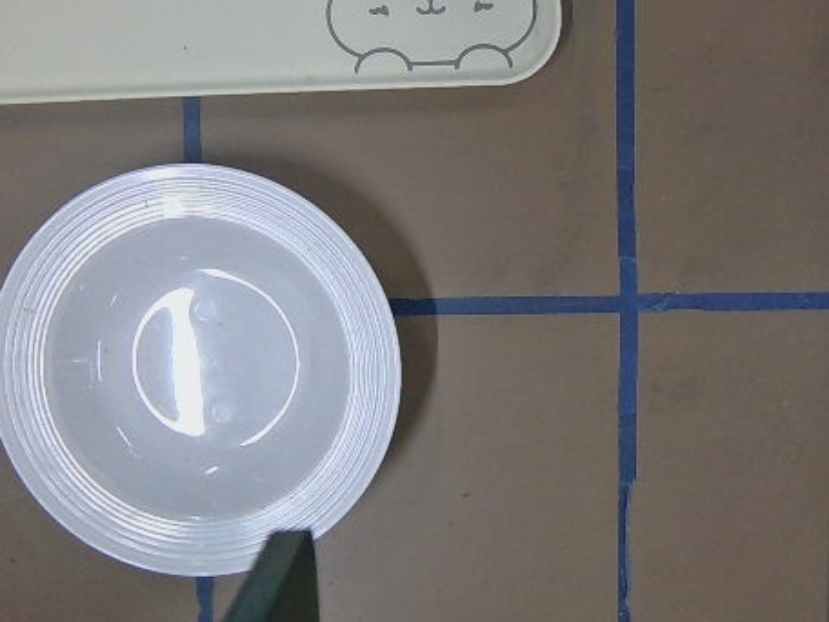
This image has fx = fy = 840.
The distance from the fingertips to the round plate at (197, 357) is 36.4cm.
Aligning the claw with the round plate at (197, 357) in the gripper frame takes 18.6cm to the left and 3.8cm down.
